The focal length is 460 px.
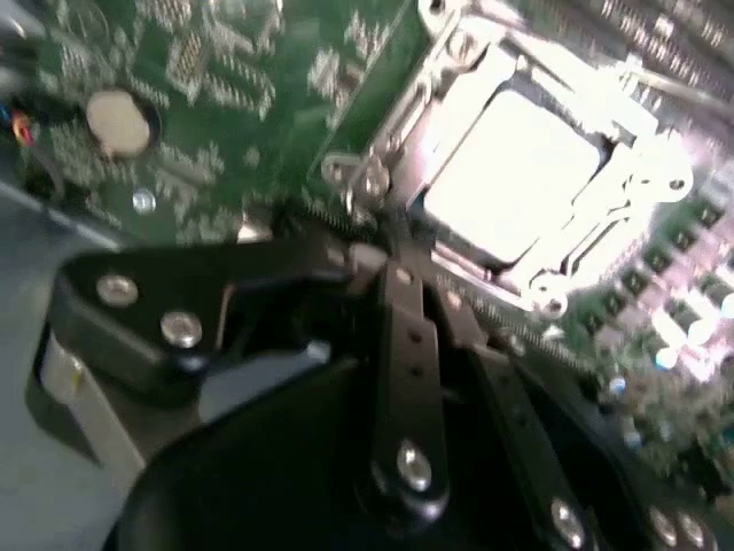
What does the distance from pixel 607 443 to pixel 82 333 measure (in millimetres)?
95

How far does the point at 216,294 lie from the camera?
8.5 centimetres

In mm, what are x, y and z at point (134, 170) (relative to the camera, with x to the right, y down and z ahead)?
(-79, -35, 155)

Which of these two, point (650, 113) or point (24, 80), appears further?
point (24, 80)

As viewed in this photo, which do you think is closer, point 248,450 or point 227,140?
point 248,450

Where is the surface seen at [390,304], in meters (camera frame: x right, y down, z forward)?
(0.006, 0.007, 0.099)

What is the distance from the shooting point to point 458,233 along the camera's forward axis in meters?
0.150

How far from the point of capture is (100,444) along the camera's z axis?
0.071 metres

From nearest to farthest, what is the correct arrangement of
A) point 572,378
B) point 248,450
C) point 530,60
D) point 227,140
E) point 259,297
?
point 248,450
point 259,297
point 530,60
point 227,140
point 572,378

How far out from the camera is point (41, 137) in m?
0.152

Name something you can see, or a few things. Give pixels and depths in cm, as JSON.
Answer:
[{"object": "small square silvery cpu", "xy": [523, 172], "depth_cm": 13.8}, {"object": "thin metal cpu cover", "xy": [621, 172], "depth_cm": 13.8}]

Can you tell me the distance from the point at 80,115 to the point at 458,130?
0.122m

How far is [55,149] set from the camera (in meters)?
0.154

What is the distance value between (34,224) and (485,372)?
0.505 ft

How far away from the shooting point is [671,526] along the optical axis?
74mm

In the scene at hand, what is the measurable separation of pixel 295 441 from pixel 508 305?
12.1 cm

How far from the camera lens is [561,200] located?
142mm

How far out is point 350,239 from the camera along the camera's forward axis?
16.0 centimetres
